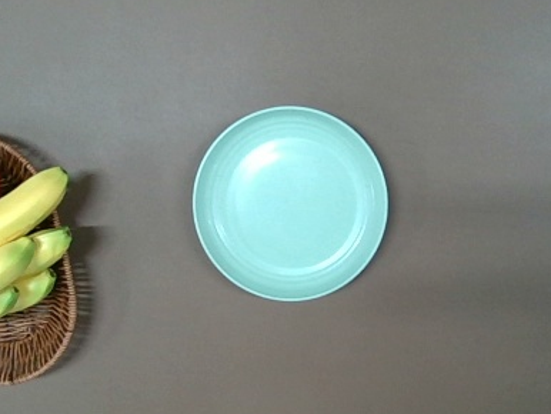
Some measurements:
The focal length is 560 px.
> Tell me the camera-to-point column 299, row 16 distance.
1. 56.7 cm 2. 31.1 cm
1
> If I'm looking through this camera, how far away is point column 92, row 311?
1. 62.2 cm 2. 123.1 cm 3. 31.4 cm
1
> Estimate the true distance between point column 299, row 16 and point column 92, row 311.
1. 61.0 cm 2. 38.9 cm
2
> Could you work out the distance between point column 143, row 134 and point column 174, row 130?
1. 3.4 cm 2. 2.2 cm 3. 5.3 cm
1
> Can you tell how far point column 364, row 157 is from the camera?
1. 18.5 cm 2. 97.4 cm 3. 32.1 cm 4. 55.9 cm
4
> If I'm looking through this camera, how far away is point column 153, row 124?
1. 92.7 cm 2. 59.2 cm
2
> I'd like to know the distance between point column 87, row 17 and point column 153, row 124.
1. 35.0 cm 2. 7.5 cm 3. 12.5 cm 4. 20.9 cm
3
